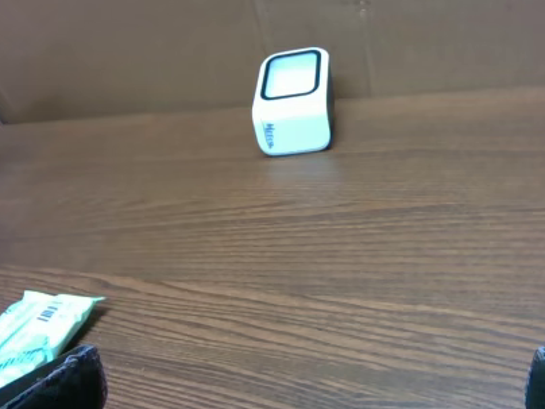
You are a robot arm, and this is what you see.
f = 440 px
Query: On which side, left or right, of the fingers is the packet at 30,332?
Result: left
Query: Looking down the gripper's axis, how far ahead of the tips is the packet at 30,332?
Result: 0.189 m
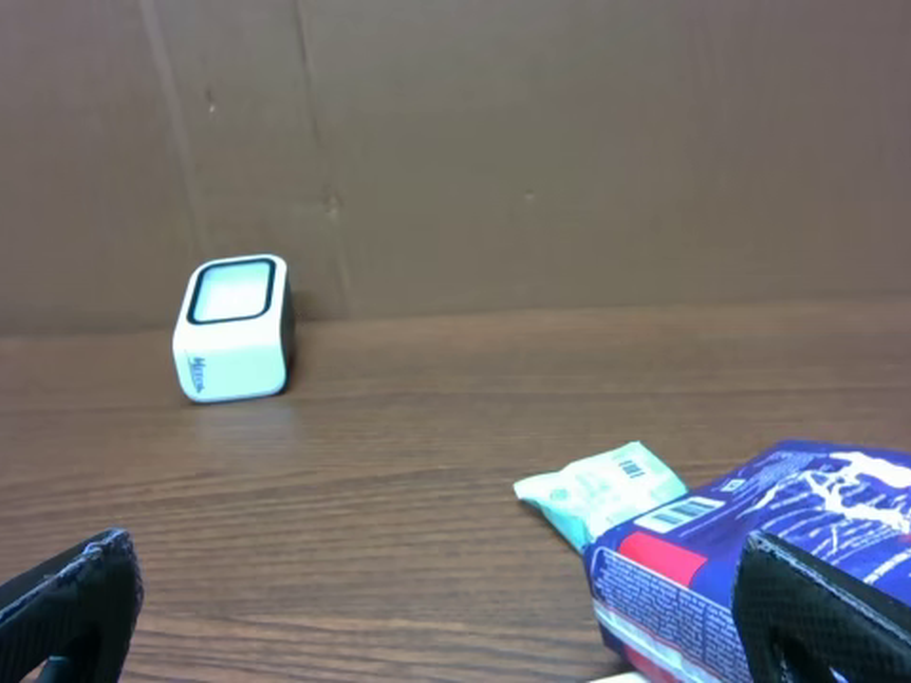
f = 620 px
Query: On which side, left or right, of the fingers is the green packet at 613,484?
Result: right
Query: Looking down the gripper's axis, how far ahead of the tips is the green packet at 613,484?
Result: 0.215 m
